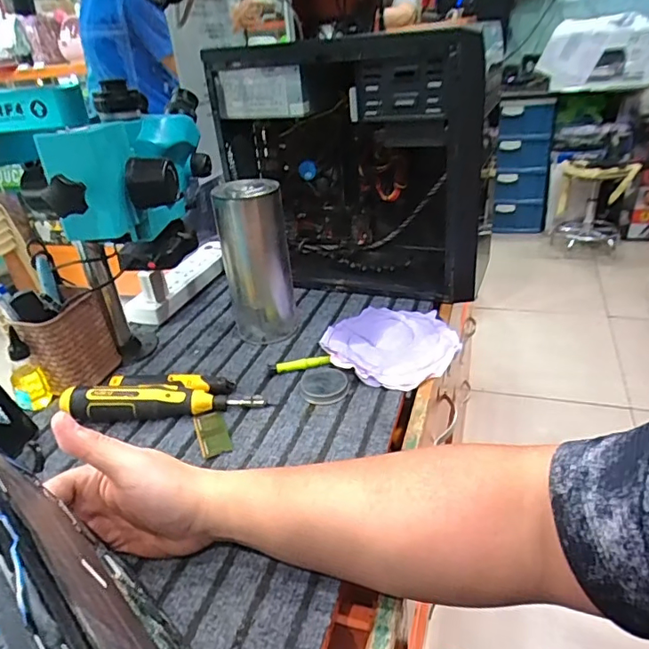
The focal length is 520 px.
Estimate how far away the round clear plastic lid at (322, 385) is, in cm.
59.2
